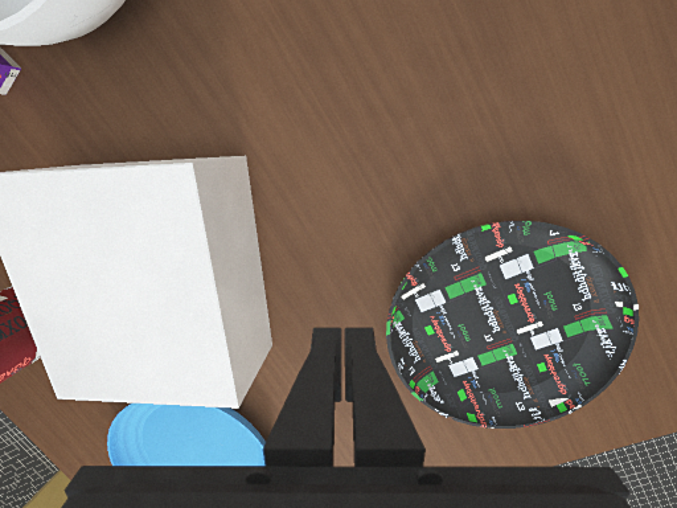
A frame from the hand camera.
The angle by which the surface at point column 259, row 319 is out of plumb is 0 degrees.
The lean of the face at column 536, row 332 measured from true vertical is 90 degrees.
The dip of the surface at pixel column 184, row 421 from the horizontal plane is 0 degrees.
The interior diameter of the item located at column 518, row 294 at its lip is 0.14 meters.
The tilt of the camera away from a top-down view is 20 degrees.
